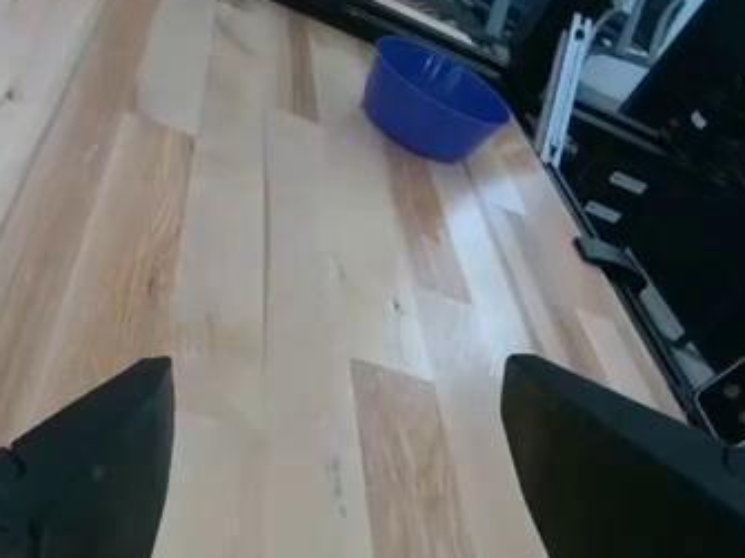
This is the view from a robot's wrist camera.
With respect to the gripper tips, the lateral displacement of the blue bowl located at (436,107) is 4.0 in to the right.
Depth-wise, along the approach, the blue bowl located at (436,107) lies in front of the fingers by 17.2 in.
